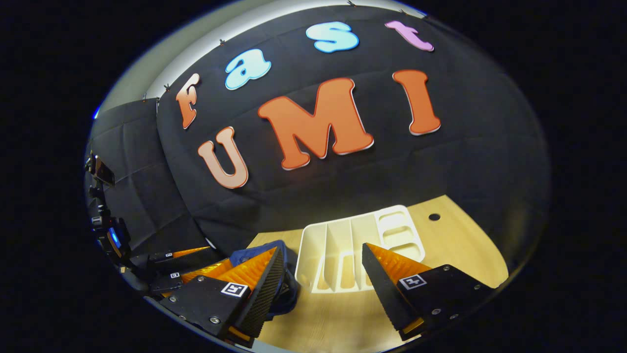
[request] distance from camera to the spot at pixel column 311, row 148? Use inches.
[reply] around 22.0 in
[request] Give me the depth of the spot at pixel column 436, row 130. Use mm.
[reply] around 454 mm
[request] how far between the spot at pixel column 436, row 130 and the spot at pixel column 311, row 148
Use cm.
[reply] around 50.7 cm
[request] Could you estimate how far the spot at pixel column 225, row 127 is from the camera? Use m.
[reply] around 0.568 m
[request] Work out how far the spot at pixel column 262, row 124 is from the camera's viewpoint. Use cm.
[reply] around 54.9 cm
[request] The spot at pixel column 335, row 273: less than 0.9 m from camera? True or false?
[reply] true
